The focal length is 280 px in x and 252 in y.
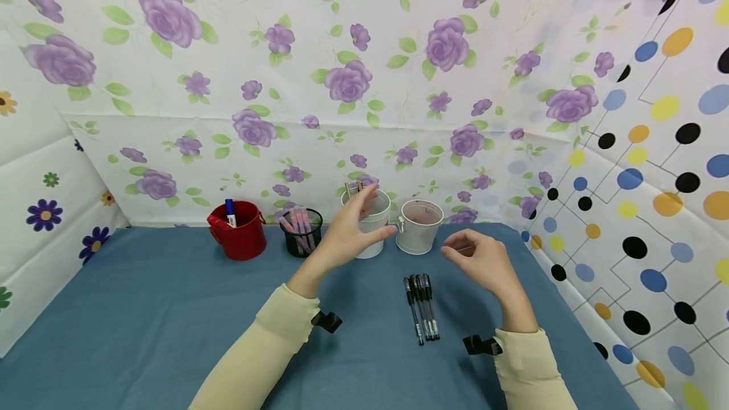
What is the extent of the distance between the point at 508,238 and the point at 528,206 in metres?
0.106

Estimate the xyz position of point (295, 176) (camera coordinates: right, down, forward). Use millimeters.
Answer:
(-163, -76, 639)

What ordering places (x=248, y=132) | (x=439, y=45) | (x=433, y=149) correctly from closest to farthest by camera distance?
(x=439, y=45), (x=248, y=132), (x=433, y=149)

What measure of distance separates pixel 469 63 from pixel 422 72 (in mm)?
91

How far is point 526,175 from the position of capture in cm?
68.9

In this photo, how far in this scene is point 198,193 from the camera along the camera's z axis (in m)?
0.631

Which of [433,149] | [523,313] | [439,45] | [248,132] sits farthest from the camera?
[433,149]

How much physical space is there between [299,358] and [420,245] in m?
0.348

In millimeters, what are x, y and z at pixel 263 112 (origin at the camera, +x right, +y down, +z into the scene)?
(-199, -201, 540)

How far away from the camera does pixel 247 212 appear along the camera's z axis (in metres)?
0.644

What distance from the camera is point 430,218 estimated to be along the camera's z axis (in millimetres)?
685

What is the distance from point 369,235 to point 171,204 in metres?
0.500

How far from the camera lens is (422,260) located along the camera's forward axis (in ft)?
2.158

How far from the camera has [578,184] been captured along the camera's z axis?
0.572m

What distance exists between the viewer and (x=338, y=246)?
16.44 inches

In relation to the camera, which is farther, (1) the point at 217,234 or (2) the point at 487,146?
(2) the point at 487,146

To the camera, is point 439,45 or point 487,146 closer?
point 439,45

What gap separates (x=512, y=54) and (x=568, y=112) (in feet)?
0.591

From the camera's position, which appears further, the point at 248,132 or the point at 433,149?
the point at 433,149

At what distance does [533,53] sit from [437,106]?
197 millimetres

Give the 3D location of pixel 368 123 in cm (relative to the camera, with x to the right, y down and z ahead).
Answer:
(0.4, -19.0, 57.7)

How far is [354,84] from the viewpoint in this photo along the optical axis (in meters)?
0.532

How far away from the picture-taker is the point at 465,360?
1.605ft
